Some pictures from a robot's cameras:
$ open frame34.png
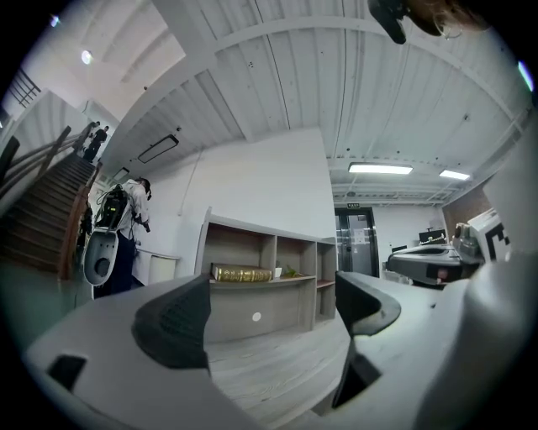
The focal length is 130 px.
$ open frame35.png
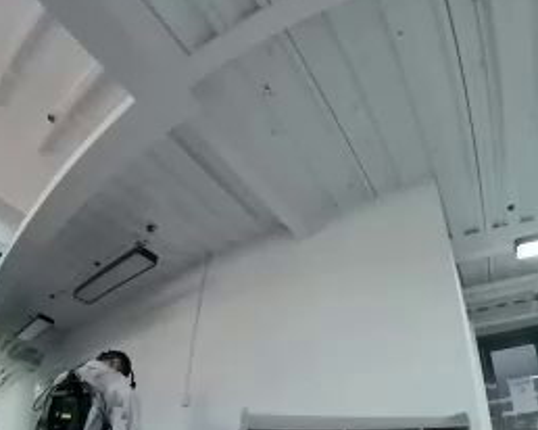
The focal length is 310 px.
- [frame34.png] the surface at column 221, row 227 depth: 0.50 meters
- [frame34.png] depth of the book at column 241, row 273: 0.42 meters
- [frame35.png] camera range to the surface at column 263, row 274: 2.31 meters
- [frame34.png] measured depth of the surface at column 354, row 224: 3.36 meters
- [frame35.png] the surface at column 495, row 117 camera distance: 1.58 meters
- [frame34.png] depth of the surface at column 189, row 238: 1.35 meters
